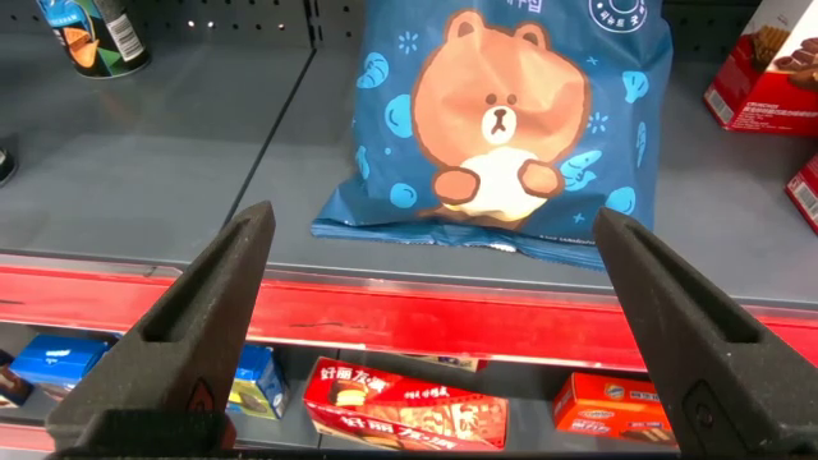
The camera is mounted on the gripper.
Before I pick it up, is the bear wider than 6 cm? Yes or no?
yes
